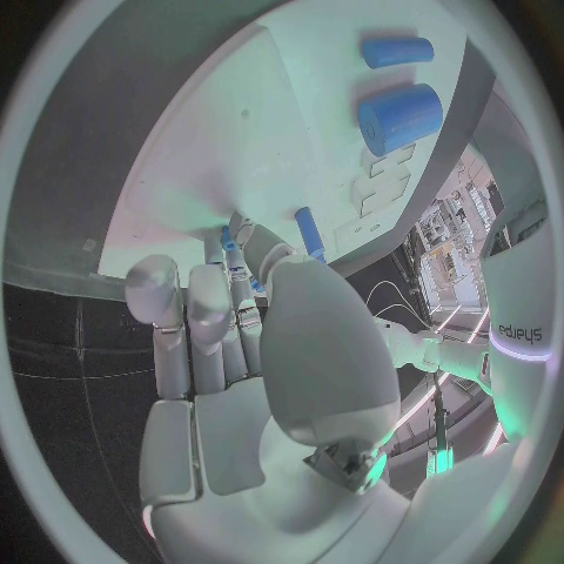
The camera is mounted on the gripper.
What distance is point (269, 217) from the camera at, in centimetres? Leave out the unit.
14.4

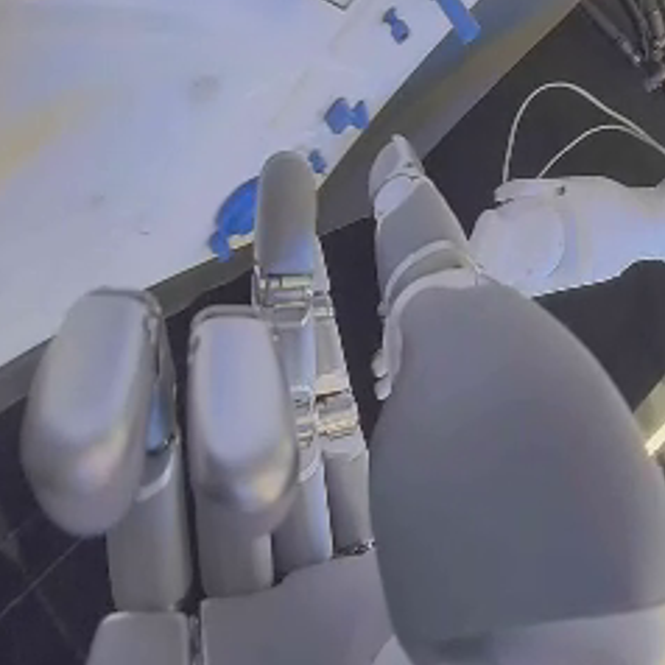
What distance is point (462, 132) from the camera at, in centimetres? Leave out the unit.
74.4

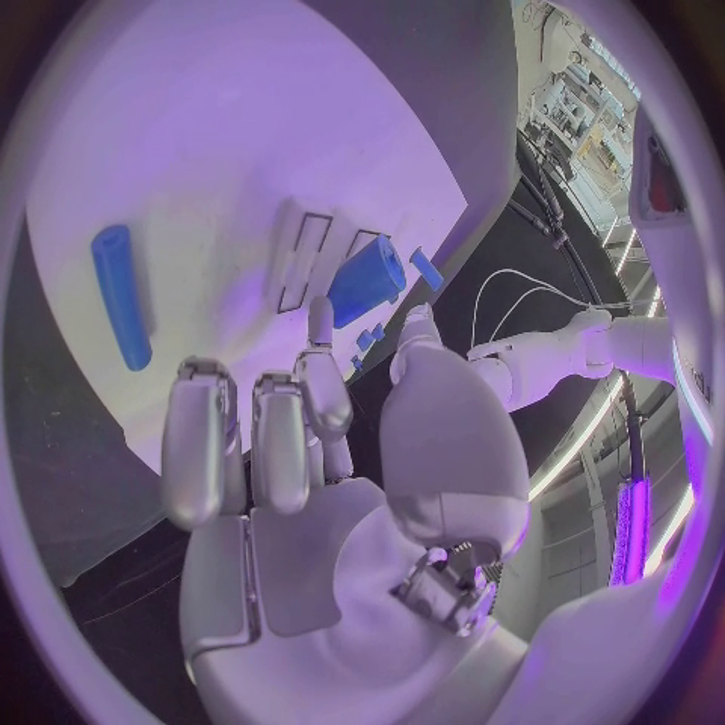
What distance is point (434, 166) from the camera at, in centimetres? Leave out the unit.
13.2

